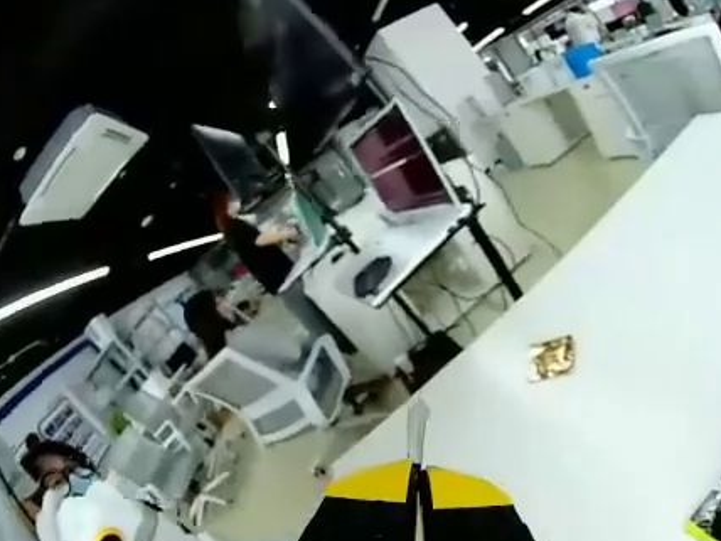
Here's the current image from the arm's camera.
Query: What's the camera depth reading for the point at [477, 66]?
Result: 378 cm.
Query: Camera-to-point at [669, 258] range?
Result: 34 cm.
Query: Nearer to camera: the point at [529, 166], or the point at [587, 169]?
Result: The point at [587, 169].
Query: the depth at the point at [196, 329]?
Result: 138 cm.
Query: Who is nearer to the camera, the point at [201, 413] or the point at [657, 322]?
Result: The point at [657, 322].
